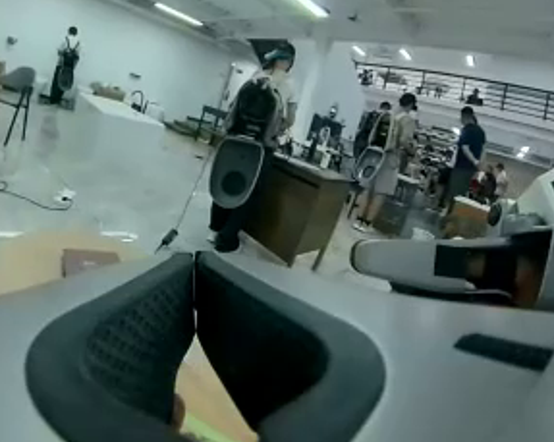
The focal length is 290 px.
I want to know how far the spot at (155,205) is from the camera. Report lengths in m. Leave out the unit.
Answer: 2.45
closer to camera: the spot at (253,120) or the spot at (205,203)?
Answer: spot at (253,120)
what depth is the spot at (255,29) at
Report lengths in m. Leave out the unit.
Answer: 4.82
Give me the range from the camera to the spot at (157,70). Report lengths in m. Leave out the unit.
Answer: 4.48
